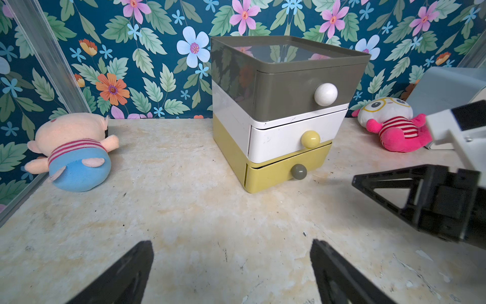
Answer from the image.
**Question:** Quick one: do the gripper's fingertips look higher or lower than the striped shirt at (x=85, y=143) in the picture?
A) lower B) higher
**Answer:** A

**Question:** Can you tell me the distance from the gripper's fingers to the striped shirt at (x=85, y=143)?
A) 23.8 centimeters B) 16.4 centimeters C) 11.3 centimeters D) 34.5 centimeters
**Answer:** D

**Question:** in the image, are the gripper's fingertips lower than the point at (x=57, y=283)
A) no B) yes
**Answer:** A

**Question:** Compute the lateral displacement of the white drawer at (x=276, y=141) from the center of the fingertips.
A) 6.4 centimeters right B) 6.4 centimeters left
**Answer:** A

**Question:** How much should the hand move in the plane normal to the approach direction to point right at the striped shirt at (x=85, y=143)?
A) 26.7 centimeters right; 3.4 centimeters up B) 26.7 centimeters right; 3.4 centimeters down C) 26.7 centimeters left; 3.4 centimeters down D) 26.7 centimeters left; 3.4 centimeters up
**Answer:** C

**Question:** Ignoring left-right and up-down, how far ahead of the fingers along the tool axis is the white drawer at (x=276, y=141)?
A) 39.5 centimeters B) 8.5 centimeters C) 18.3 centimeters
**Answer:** C

